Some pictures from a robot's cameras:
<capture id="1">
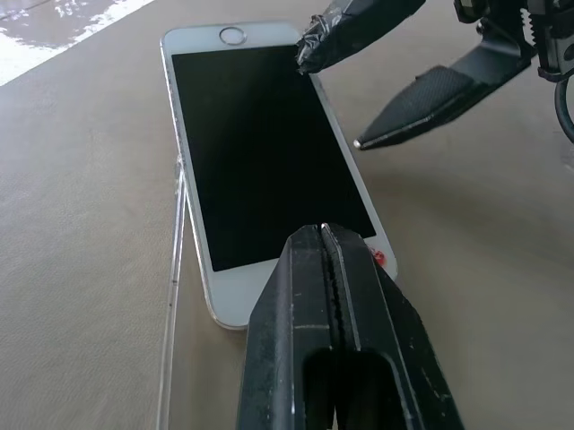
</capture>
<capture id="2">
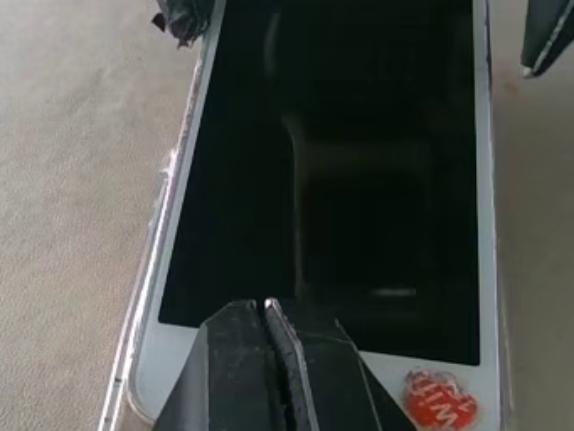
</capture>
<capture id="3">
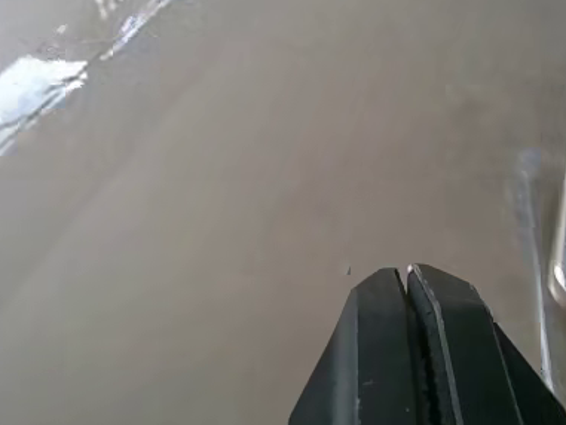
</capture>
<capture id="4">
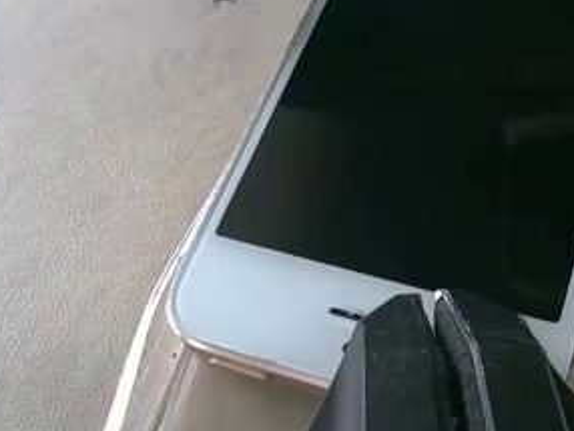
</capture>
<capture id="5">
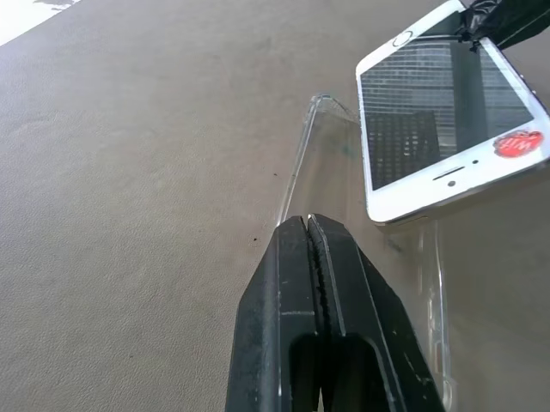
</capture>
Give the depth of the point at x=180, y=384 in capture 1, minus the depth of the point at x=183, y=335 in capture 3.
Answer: -4.2 centimetres.
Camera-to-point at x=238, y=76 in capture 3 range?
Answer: 19.3 centimetres.
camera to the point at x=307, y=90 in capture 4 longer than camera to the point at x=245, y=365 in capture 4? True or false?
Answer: True.
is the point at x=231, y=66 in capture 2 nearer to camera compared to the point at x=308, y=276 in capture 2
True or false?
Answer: False.
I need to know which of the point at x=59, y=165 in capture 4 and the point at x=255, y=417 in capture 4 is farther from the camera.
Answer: The point at x=59, y=165 in capture 4.
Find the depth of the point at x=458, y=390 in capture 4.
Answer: 7.1 centimetres.
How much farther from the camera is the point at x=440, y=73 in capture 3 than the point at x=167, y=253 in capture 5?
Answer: 8.3 centimetres.
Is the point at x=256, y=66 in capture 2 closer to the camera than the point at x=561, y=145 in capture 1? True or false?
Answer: True.
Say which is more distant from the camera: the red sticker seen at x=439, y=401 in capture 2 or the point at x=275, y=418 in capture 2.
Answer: The red sticker seen at x=439, y=401 in capture 2.
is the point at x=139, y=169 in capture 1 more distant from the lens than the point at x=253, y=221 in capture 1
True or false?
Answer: True.
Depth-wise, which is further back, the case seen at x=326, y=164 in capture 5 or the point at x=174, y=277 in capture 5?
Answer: The case seen at x=326, y=164 in capture 5.
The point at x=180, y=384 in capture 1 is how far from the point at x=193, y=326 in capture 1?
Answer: 1.6 centimetres.
